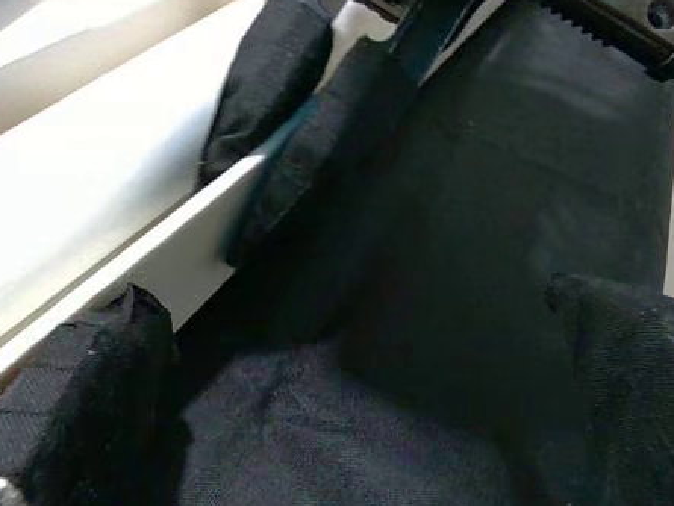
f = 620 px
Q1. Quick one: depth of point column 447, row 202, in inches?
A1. about 8.7 in

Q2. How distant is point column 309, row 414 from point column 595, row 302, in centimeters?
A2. about 7.3 cm

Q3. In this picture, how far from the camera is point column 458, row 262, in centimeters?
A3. about 20.1 cm

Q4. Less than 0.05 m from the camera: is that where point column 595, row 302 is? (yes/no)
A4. no

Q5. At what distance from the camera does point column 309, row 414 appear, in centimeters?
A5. about 14.4 cm

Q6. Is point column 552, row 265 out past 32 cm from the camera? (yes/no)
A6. no

